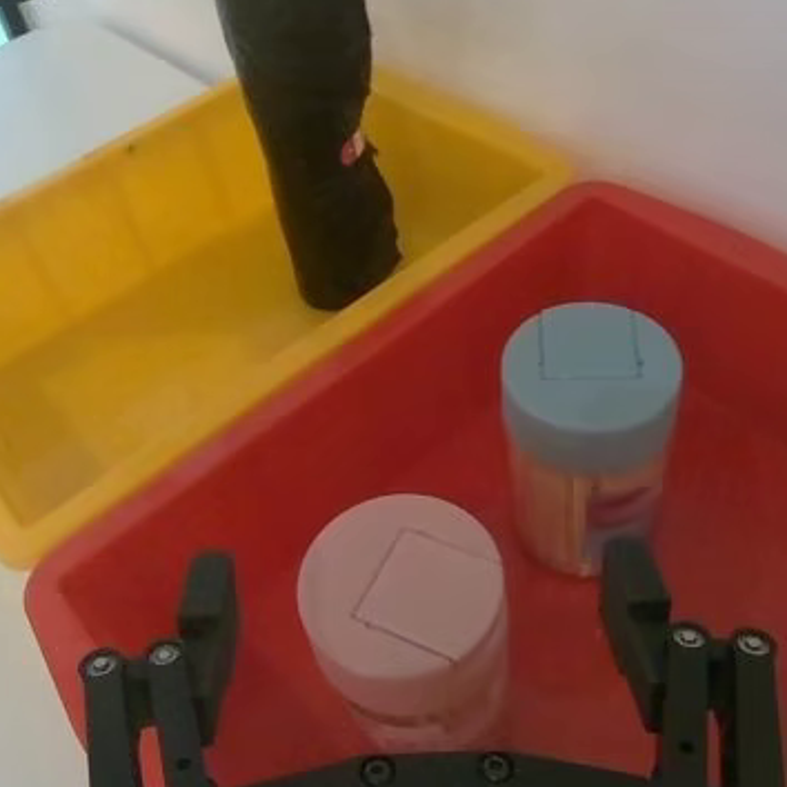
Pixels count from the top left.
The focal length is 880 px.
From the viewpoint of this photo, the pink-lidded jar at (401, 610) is 20 centimetres away.
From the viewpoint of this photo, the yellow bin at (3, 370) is 40 centimetres away.
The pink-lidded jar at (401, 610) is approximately 5 centimetres in width.
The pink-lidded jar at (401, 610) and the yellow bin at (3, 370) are 27 centimetres apart.
